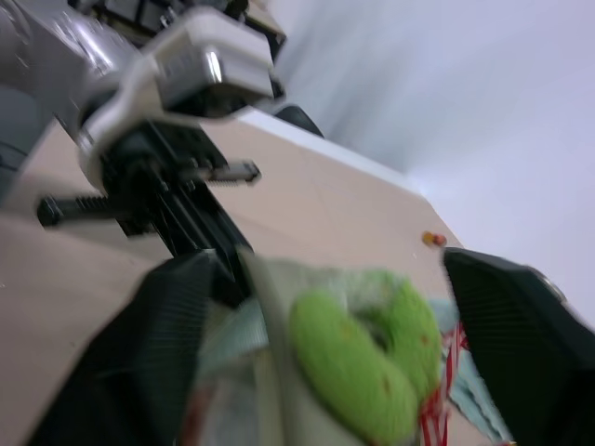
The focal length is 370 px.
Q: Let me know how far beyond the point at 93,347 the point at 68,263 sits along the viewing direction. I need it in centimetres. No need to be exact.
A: 21 centimetres.
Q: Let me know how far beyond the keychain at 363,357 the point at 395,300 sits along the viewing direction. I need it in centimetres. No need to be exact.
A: 2 centimetres.
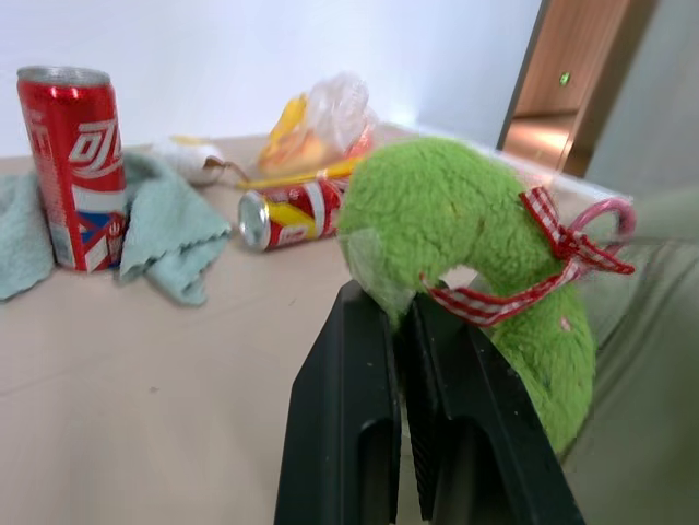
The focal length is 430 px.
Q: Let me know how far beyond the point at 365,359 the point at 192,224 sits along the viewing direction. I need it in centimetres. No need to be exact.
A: 29 centimetres.
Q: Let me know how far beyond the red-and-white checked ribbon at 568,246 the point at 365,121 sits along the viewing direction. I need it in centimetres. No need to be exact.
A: 32 centimetres.
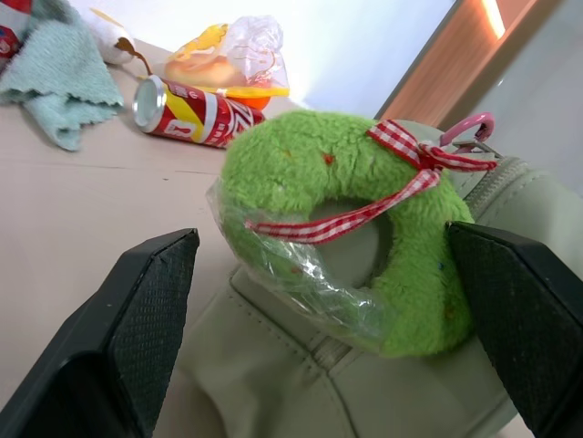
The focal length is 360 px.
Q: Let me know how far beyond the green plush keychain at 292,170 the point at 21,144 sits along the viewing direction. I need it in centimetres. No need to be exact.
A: 14 centimetres.
